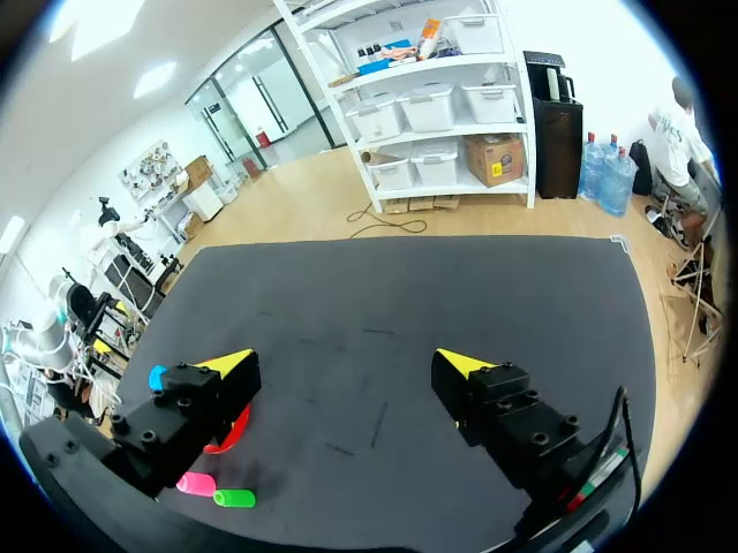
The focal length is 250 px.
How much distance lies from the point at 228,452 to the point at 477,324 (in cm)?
39.9

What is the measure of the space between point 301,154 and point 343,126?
9.760 ft

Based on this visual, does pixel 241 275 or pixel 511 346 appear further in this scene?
pixel 241 275

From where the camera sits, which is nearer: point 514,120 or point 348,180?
point 514,120

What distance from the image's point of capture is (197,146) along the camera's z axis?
333.5 cm

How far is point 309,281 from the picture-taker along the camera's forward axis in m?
0.438

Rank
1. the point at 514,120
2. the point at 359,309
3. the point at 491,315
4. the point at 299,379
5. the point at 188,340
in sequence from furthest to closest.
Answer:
the point at 514,120 → the point at 188,340 → the point at 359,309 → the point at 299,379 → the point at 491,315

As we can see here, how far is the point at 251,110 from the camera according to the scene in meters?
3.419

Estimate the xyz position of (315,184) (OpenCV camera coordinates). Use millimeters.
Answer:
(-448, -966, 2656)

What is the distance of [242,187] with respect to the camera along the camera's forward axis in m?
4.082

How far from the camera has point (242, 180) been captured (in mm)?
4278

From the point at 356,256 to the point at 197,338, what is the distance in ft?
1.324

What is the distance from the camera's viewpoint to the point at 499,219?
4.145 ft

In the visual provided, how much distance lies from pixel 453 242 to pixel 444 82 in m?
1.407

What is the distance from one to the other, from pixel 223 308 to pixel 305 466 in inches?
15.38

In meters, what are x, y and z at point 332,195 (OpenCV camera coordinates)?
(-0.212, -0.719, 2.291)

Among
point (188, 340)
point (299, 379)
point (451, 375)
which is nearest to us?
point (451, 375)

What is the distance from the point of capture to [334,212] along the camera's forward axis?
204.8 cm

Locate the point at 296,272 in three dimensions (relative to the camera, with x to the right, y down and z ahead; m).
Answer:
(-0.113, 0.006, 0.471)

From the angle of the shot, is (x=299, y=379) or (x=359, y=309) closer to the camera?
(x=299, y=379)

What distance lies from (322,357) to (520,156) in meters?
1.456

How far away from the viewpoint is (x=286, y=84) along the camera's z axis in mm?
2970

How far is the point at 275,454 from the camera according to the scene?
9.36 inches
